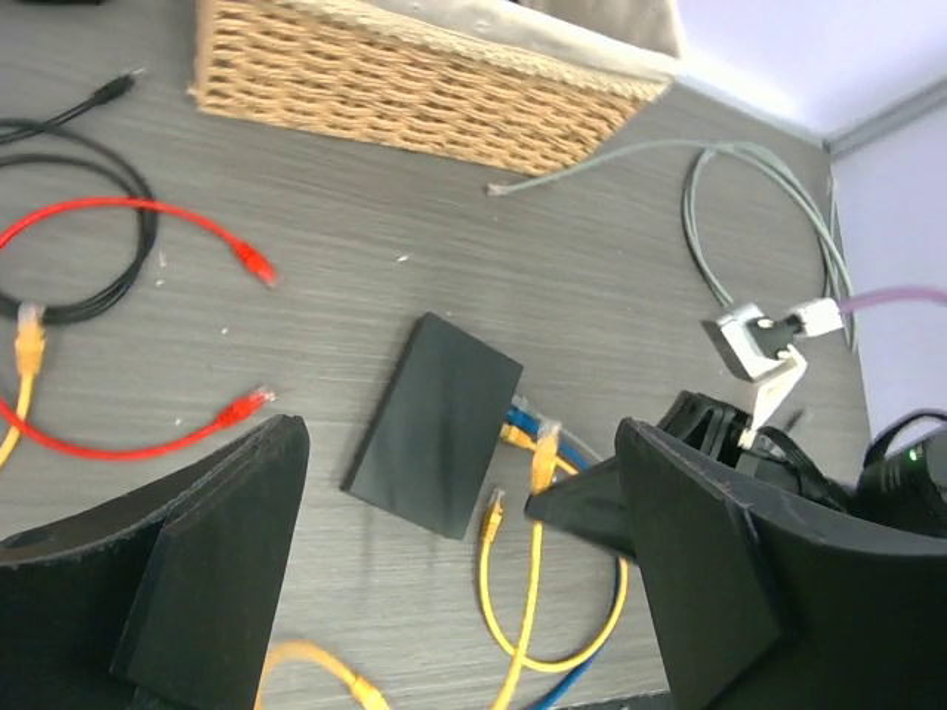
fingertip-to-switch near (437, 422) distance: 0.314 m
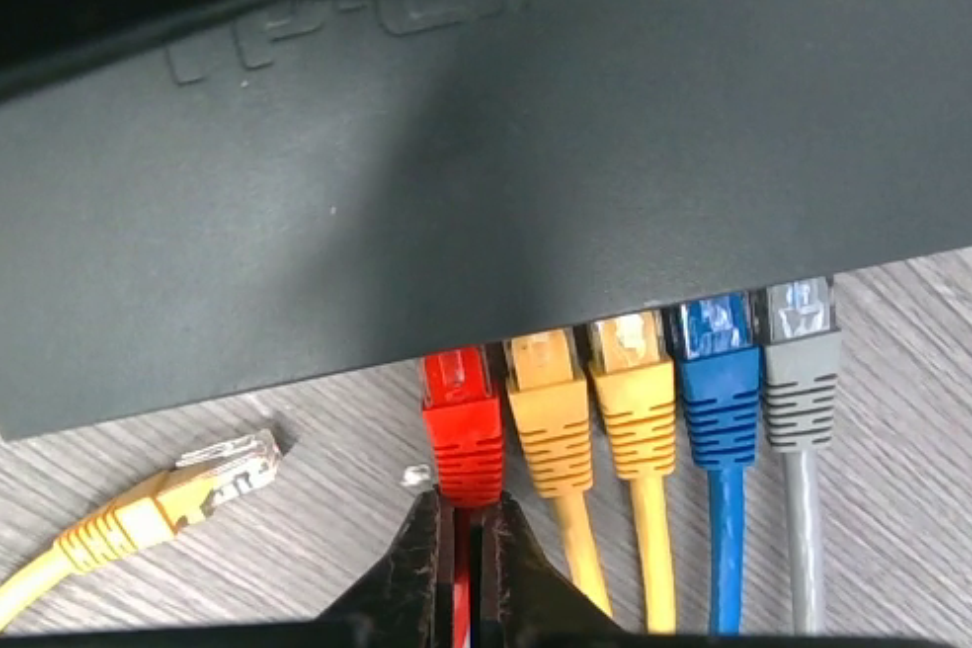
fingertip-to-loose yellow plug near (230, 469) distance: 0.046 m
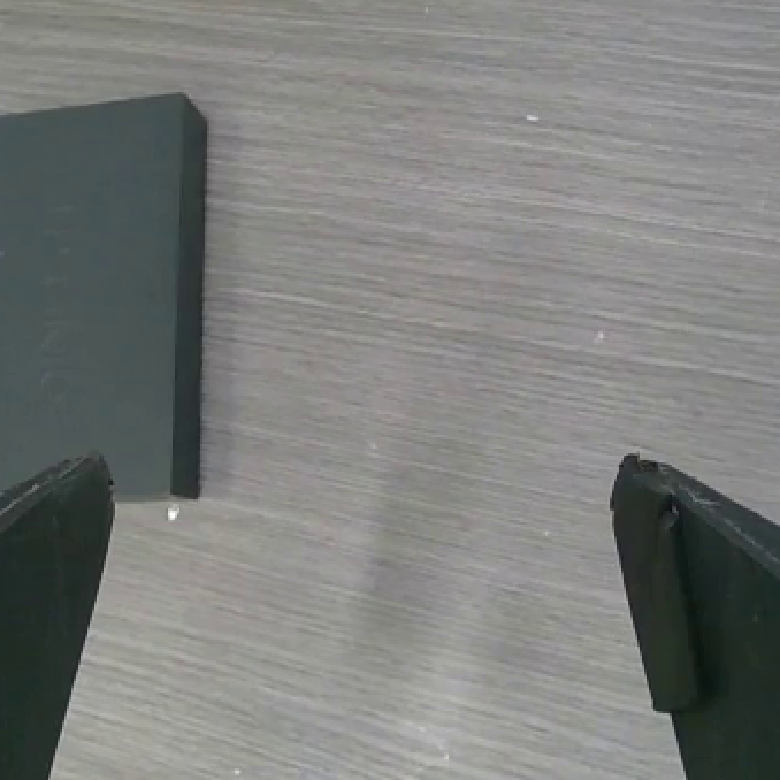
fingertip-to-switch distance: 0.231 m
